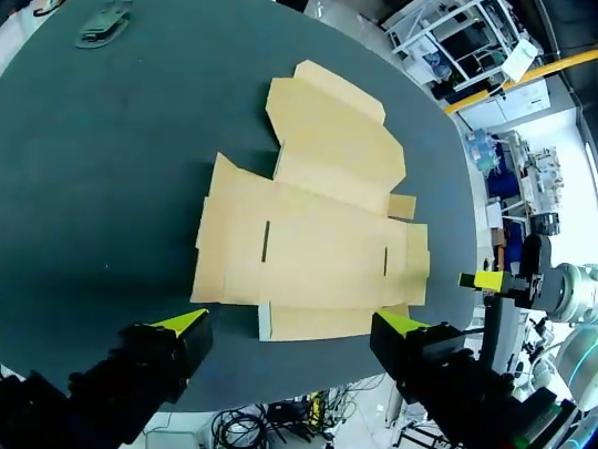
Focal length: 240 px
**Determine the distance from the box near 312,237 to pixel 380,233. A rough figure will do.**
About 0.12 m

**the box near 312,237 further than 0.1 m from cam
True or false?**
True

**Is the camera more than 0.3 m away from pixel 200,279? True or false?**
False

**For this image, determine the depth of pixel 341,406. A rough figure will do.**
About 1.12 m

